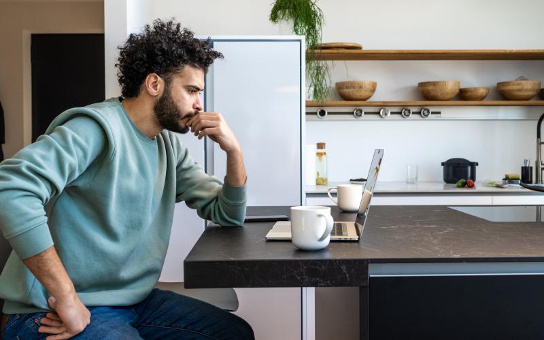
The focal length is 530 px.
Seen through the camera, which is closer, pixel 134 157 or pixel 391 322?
pixel 391 322

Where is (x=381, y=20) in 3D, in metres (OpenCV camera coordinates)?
(0.82, -1.12, 3.98)

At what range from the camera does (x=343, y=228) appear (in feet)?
4.64

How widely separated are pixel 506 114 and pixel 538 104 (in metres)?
0.24

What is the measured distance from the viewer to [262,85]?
2895 millimetres

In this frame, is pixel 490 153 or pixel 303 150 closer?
pixel 303 150

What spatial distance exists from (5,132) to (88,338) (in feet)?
15.2

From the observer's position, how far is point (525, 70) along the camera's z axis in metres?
4.03

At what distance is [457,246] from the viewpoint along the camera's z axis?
1.18 m

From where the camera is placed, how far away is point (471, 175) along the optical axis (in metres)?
3.74

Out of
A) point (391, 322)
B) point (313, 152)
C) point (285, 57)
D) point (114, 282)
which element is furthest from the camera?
point (313, 152)

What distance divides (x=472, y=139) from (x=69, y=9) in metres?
3.96

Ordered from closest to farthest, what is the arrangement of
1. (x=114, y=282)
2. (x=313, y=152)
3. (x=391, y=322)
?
(x=391, y=322)
(x=114, y=282)
(x=313, y=152)

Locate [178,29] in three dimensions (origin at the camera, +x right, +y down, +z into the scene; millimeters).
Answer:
(-293, -440, 1658)

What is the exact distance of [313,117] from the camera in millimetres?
3914

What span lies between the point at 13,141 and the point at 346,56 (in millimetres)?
3441

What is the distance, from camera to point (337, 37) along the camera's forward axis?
396cm

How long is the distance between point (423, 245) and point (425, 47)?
312 cm

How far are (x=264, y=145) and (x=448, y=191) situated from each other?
1230 mm

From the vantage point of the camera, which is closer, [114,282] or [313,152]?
[114,282]

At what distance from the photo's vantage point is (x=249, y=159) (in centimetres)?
291

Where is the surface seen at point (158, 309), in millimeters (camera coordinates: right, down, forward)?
(-324, 400, 1517)

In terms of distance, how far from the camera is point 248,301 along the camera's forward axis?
9.20 feet
